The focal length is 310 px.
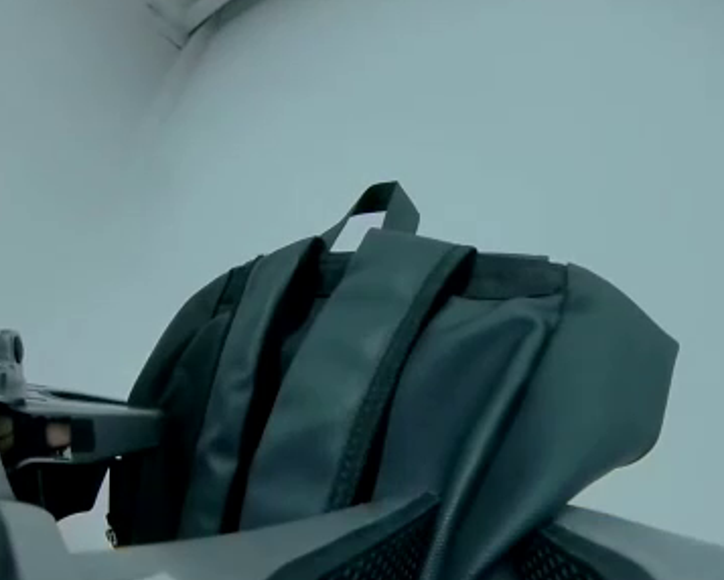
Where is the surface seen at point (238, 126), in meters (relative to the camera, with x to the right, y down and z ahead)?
(-0.368, -0.459, 0.880)

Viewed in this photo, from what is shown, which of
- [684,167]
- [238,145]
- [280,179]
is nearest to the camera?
[684,167]

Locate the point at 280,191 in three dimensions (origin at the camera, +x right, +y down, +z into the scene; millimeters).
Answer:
(-176, -208, 687)

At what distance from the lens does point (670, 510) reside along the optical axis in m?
0.183

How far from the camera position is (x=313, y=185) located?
639 mm

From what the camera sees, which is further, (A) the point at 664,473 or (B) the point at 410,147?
(B) the point at 410,147

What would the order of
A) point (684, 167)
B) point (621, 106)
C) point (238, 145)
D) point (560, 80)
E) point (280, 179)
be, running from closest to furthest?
point (684, 167), point (621, 106), point (560, 80), point (280, 179), point (238, 145)

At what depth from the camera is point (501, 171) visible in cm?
44.0

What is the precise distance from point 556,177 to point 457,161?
0.164 metres

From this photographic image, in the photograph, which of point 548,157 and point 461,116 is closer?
point 548,157

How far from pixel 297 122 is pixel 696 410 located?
0.941 meters

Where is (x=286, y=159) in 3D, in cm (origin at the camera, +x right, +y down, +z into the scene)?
(-17.5, -28.9, 71.0)

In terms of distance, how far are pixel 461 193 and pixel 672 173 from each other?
1.095ft

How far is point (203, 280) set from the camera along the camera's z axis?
0.756 m

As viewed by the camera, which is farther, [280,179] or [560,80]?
[280,179]

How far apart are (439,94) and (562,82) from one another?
22.9 cm

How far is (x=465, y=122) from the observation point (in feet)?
1.644

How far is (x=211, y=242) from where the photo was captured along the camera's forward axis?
0.778 meters

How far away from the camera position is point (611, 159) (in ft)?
1.160

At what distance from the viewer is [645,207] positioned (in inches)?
12.19

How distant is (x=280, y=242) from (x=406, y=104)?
0.359 m

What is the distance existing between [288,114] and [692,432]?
1.012 m

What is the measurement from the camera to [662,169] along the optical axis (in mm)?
307
